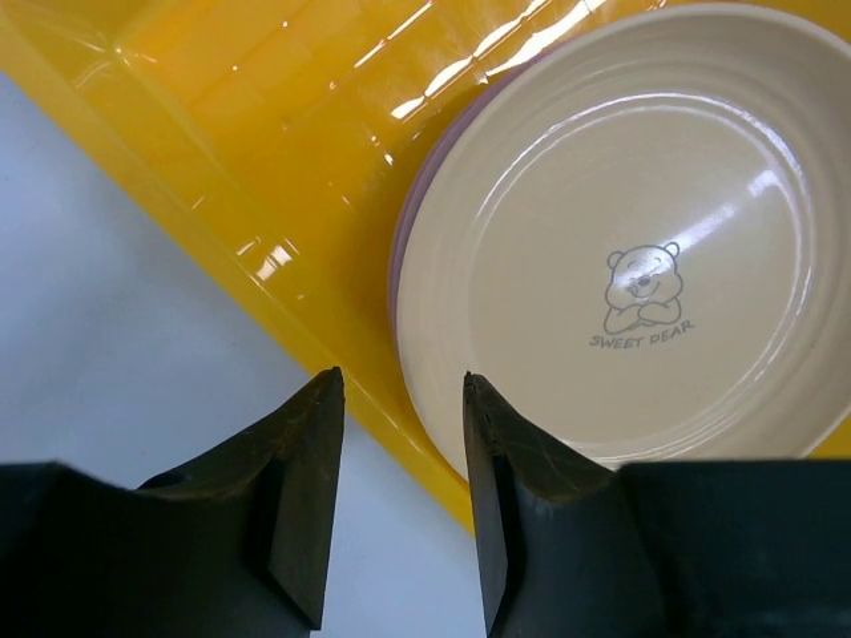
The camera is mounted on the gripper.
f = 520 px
### How far should you strafe to line up with the yellow bin @ (270, 126)?
Probably 5.7 centimetres left.

### Does the cream plate @ (628, 251) appear on the left or right relative to the tool tip?
Hmm, right.

### The yellow bin @ (270, 126) — how far ahead of the fingertips along the approach axis?
Still 11.2 centimetres.

### fingertips to the cream plate @ (628, 251), forward component along the gripper's pointing direction only?
Around 5.7 centimetres to go.

